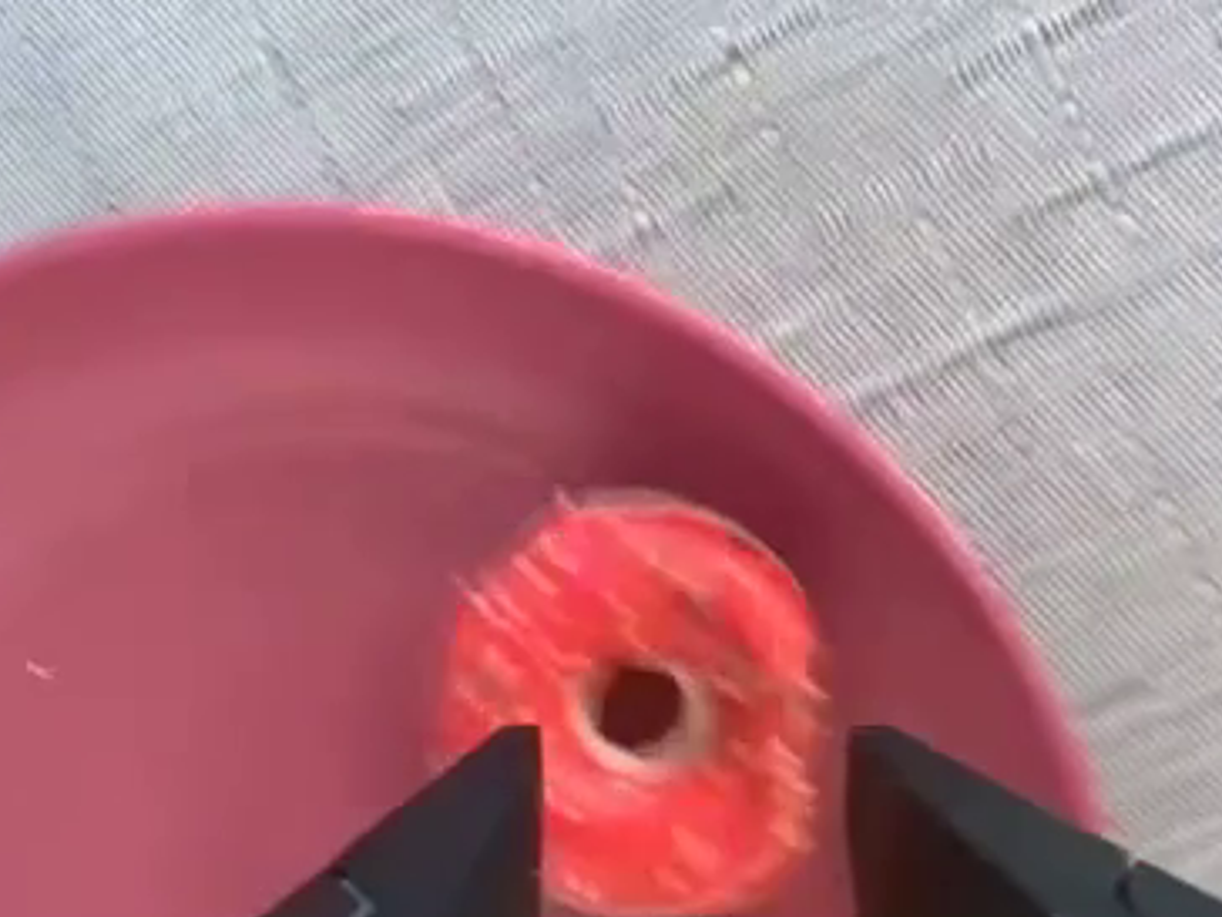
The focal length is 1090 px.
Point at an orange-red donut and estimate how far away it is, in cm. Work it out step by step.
Pixel: (636, 636)
Edge pixels: (441, 707), (820, 707)
Size in pixels = 820 − 441 = 379 px
True size ≈ 4.7 cm
Depth = focal length × true size ÷ size in pixels = 1090 × 4.7 ÷ 379 = 13.5 cm
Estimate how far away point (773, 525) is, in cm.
13.6
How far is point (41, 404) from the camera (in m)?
0.148
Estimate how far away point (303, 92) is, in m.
0.153
